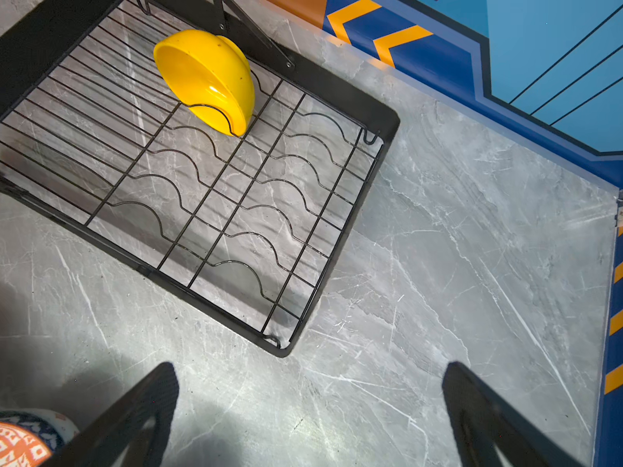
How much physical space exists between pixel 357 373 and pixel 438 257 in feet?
0.569

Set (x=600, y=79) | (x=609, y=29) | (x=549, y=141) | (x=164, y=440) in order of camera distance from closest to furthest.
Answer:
(x=164, y=440), (x=609, y=29), (x=600, y=79), (x=549, y=141)

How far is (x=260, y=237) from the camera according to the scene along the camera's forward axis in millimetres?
318

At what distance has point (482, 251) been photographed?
1.181ft

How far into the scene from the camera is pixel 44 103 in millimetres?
326

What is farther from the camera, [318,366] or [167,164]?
[167,164]

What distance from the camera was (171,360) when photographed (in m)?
0.288

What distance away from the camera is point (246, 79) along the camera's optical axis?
27.1 centimetres

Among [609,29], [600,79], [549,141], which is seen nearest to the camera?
[609,29]

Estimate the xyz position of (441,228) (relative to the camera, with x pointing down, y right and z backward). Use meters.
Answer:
(-0.007, 0.179, -0.360)

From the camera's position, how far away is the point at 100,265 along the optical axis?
29.9cm

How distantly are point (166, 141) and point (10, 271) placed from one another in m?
0.210

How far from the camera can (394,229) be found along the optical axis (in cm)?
35.1

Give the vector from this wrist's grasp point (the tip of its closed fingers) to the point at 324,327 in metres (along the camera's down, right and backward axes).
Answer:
(0.056, 0.015, -0.218)

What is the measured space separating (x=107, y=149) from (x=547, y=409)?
0.619 metres

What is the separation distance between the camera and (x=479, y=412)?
79mm

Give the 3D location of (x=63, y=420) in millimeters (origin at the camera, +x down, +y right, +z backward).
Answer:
(154, -217, -236)

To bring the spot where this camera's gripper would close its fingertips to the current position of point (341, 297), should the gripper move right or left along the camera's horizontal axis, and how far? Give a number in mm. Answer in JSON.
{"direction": "right", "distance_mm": 37}

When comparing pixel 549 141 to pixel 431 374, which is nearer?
pixel 431 374

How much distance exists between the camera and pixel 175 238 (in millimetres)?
309

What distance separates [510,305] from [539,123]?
0.278 meters

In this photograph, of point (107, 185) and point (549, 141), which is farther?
point (549, 141)

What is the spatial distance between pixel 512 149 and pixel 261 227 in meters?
0.402

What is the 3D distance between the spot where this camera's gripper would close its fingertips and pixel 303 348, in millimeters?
224

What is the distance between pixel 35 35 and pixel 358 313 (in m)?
0.471

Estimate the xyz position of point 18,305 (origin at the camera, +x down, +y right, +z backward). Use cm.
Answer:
(7.1, -31.0, -28.2)

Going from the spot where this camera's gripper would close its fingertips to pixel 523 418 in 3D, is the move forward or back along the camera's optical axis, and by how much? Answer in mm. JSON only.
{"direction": "back", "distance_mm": 26}
